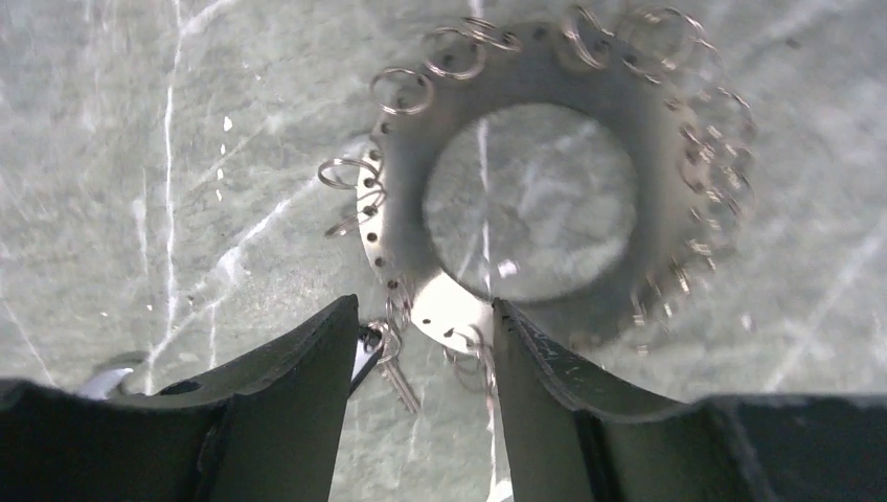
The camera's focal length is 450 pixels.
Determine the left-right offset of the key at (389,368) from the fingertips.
1.9 cm to the left, roughly.
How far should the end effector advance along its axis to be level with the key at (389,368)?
About 1.2 cm along the axis.
